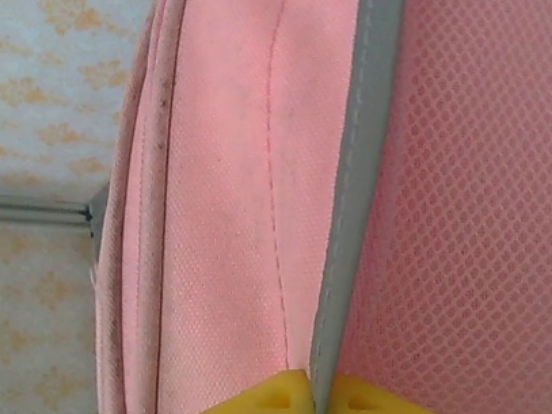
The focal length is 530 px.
Give me the range from the camera to the spot at 517,53. (Unit: mm)
115 mm

What distance is there between the spot at 537,106 and the spot at 360,196? (Unit: mm)
58 mm

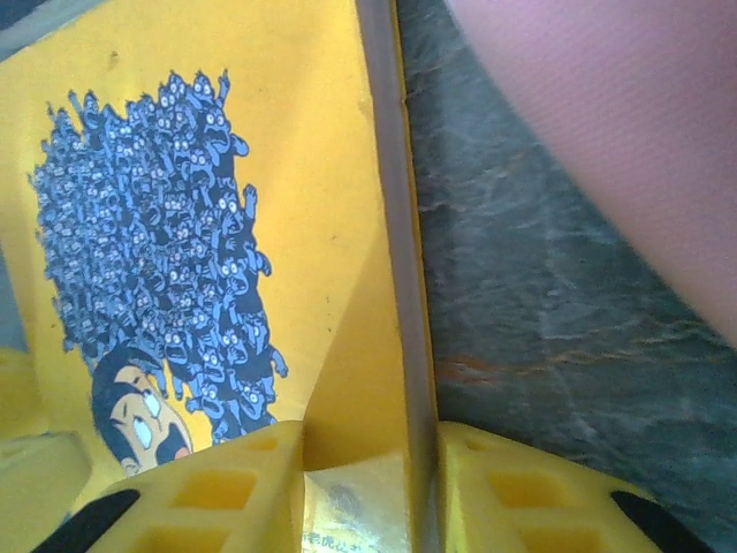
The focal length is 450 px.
Give me the range from the camera to the spot at 145,301. (Unit: mm)
111 mm

What distance is there between the spot at 58,159 and the spot at 88,378? (Unit: mm)
63 mm

